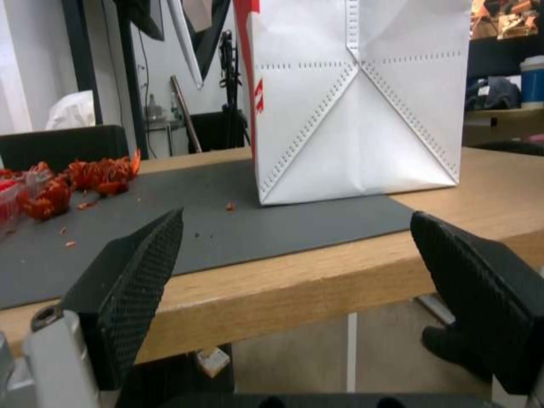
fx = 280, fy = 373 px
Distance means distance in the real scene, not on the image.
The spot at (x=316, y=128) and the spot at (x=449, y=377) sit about 127 centimetres from each other.
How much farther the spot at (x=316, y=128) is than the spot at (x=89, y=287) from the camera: 18 centimetres.
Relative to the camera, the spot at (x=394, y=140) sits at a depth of 26 centimetres.
